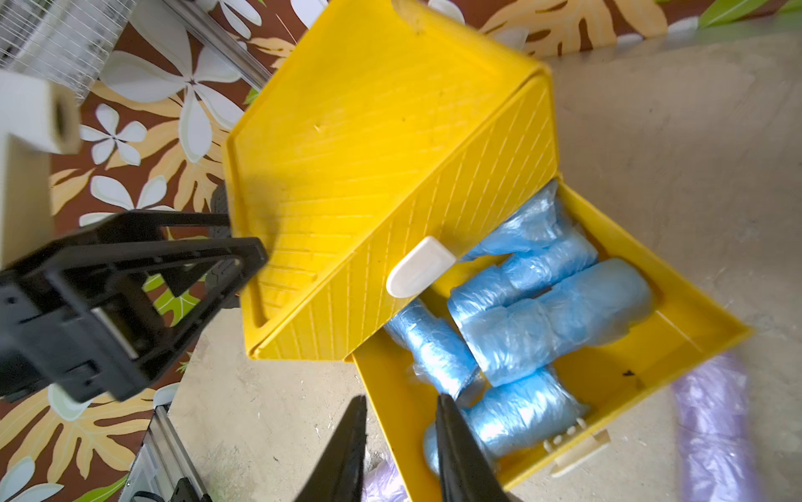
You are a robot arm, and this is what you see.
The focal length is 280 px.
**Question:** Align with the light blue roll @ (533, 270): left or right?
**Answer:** The light blue roll @ (533, 270)? right.

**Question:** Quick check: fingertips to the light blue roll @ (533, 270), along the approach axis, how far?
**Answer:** 0.098 m from the fingertips.

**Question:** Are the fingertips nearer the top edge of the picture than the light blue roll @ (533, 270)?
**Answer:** No.

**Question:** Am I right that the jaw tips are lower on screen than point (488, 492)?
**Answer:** No.

